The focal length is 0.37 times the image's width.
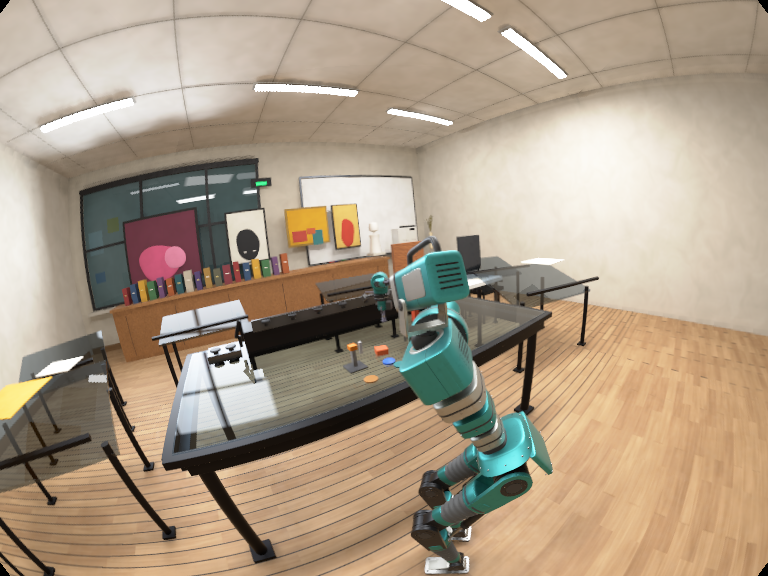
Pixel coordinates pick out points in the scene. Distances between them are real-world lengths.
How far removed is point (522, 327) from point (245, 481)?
1.983m

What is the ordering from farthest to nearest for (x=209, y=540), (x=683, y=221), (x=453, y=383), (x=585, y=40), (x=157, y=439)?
(x=683, y=221) → (x=585, y=40) → (x=157, y=439) → (x=209, y=540) → (x=453, y=383)

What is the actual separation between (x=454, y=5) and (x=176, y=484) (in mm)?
4389

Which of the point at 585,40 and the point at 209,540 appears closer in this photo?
the point at 209,540

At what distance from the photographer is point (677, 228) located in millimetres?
2411

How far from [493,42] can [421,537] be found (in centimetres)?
416.1

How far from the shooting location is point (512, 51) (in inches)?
93.63

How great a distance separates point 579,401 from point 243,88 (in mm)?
5012

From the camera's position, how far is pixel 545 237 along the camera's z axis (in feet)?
14.753

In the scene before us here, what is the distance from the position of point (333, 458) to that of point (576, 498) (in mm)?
1519

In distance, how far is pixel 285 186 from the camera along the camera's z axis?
5384mm

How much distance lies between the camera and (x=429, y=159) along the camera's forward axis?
6612 millimetres

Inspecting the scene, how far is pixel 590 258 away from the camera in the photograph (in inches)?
150.08

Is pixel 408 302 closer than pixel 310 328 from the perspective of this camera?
Yes

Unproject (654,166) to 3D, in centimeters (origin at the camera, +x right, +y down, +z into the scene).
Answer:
(389.6, -175.0, 249.4)

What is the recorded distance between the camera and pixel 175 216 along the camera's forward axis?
4.077 meters

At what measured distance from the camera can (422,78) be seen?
3241 mm

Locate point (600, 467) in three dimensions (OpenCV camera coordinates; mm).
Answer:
(1293, 1072, 1105)

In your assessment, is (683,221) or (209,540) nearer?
(209,540)

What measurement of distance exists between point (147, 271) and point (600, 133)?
7985mm

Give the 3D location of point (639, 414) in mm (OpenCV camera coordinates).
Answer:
(1925, 953, 1373)

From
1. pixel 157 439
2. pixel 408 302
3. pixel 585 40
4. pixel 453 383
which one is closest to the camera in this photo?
pixel 453 383

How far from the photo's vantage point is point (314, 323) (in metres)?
1.759
